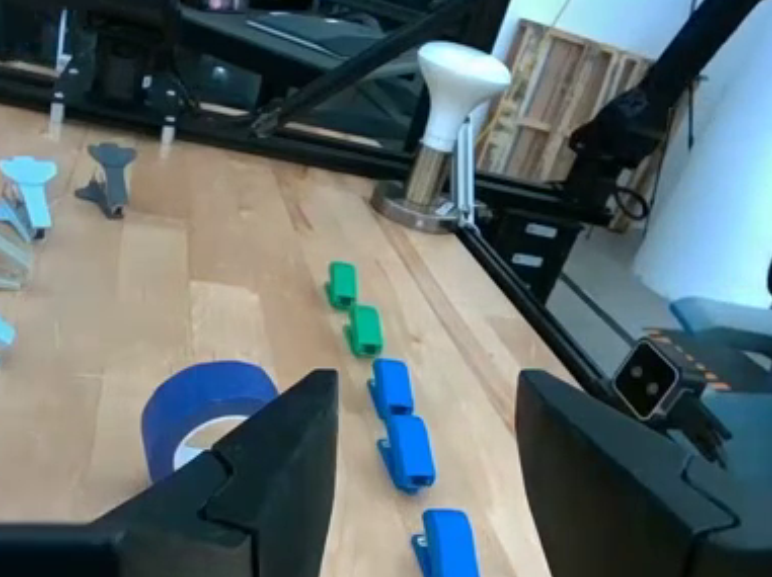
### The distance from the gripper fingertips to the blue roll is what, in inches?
6.1

